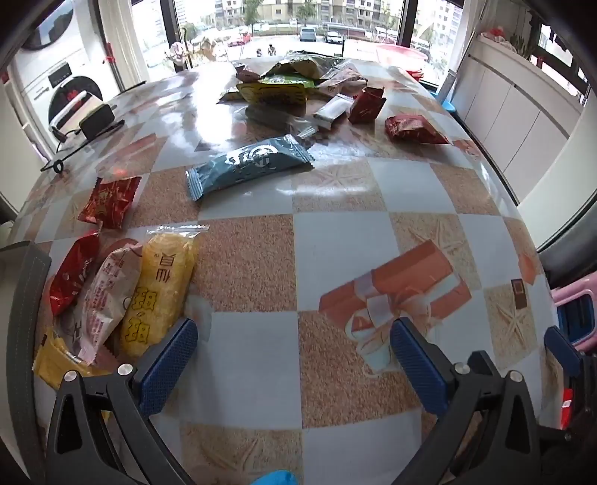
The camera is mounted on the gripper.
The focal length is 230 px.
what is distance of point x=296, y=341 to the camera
It's roughly 0.112 m from the lens.
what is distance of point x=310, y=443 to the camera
It's roughly 0.086 m from the lens.
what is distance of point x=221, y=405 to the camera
It's roughly 0.096 m from the lens.
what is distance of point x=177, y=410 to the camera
It's roughly 0.092 m from the lens.
